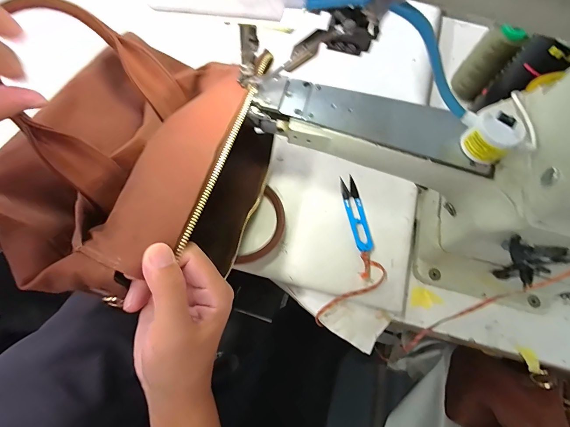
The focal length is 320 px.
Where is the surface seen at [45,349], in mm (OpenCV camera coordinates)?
(-293, 166, 392)

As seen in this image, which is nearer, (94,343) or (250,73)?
(250,73)

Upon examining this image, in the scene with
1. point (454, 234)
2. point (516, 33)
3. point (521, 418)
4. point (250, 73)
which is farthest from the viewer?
point (516, 33)

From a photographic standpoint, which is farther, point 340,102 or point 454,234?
point 454,234

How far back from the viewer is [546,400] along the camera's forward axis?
350 mm

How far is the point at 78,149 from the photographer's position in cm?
25.0

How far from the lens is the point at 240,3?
0.560ft

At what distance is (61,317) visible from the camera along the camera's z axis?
1.356ft

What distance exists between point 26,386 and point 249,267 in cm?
29.6

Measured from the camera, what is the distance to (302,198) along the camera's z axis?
0.406 meters

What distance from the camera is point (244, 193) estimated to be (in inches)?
14.57

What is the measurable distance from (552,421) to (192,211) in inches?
17.00

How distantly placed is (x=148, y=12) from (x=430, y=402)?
3.399 ft

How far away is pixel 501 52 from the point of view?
429mm

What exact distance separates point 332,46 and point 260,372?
0.433 m

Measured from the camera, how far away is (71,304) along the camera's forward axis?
424mm

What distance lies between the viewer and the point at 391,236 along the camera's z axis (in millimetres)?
387

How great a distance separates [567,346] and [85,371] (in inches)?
22.66

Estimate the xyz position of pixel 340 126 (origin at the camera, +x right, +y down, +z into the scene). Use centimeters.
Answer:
(5.0, -7.8, 28.6)

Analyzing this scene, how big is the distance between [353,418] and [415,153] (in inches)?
44.46

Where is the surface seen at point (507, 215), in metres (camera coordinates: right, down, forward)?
(0.188, 0.002, 0.272)

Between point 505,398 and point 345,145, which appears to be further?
point 505,398

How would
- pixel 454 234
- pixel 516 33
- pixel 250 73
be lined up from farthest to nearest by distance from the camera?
pixel 516 33
pixel 454 234
pixel 250 73
